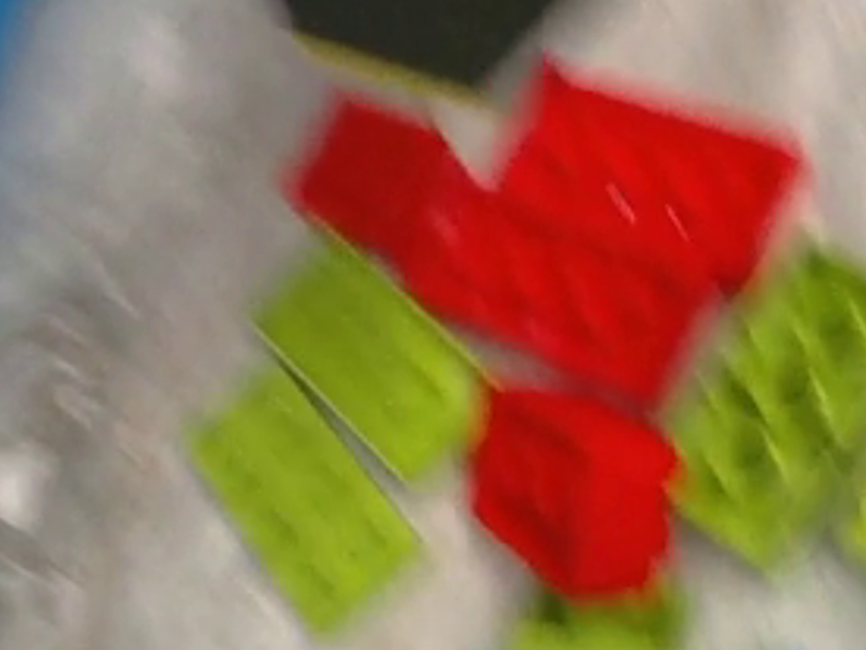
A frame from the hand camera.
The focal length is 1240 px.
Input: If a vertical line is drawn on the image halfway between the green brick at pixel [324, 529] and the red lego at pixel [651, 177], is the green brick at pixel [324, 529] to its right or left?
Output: left
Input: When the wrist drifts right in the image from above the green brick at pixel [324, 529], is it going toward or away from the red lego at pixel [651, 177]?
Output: toward
